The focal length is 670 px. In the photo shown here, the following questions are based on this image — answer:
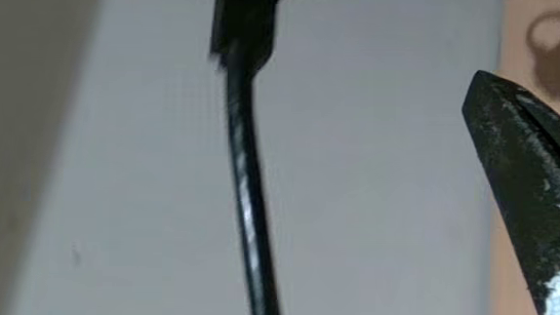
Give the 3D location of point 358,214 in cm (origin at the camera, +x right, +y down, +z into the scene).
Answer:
(6.0, 4.6, 55.8)

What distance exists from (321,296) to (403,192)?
12.0 centimetres

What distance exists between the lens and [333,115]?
1.857 feet

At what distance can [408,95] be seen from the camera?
1.998 ft

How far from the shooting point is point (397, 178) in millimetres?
585

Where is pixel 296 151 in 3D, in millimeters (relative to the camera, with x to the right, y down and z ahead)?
(11, -5, 542)

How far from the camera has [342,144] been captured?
0.564 meters

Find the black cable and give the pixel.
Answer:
(250, 224)

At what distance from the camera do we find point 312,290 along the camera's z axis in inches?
20.62

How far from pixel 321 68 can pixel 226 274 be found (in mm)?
193

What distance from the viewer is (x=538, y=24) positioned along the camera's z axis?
26.61 inches

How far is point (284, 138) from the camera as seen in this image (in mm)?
539

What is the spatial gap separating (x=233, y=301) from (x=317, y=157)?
0.447ft

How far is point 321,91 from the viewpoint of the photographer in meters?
0.564
